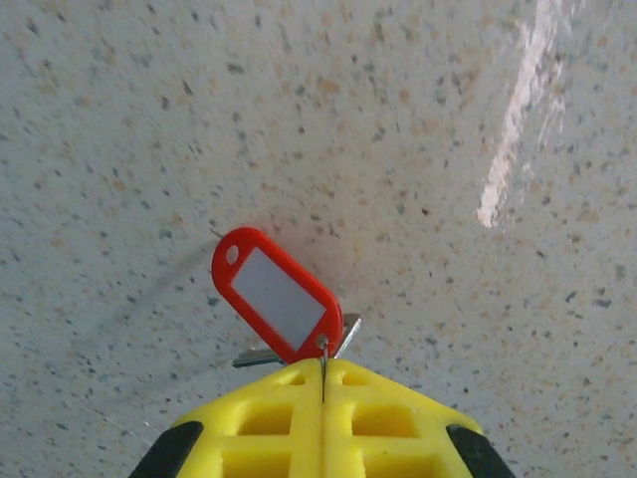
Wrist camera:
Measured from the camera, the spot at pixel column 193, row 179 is 11.3 centimetres away.
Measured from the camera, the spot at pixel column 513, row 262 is 11.7 centimetres away.
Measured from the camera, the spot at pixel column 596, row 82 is 9.6 centimetres away.
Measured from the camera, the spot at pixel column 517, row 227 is 11.2 centimetres away.
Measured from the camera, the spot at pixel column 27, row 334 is 14.2 centimetres away.
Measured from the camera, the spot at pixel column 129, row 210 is 11.9 centimetres away.
